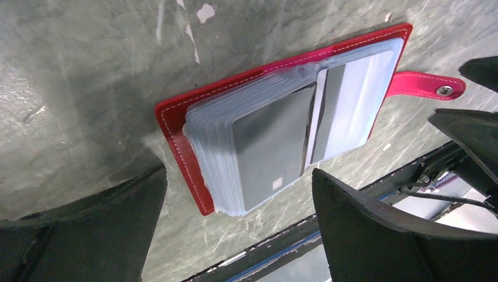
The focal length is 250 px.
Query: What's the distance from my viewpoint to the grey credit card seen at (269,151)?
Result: 5.8 in
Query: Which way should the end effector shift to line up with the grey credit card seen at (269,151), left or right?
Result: right
